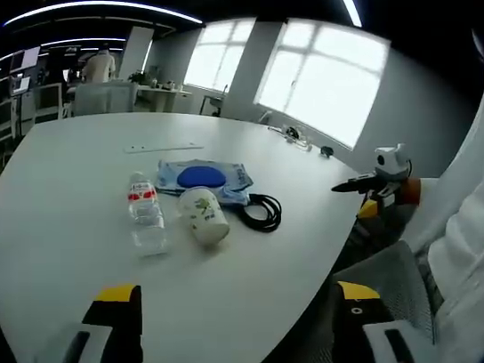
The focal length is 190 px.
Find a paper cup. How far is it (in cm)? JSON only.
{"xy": [198, 205], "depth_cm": 28.8}
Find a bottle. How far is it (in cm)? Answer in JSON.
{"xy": [149, 233], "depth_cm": 23.9}
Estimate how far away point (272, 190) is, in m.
0.546
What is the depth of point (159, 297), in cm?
20.0
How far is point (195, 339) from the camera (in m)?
0.171
